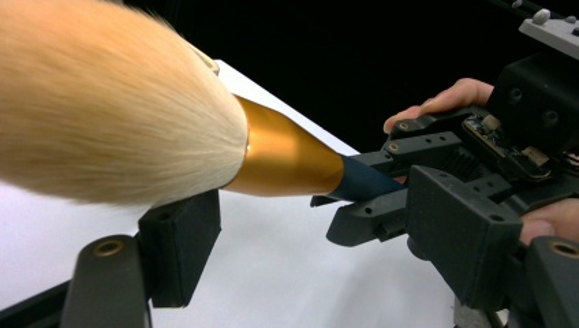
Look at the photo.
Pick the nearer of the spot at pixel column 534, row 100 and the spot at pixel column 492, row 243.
spot at pixel column 492, row 243
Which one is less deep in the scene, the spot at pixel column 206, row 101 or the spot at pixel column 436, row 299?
spot at pixel column 206, row 101
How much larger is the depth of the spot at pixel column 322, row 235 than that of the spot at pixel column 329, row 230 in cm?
17.4
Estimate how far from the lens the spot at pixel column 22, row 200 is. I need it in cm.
20.1
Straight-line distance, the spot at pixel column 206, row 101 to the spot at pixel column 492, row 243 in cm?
7.0
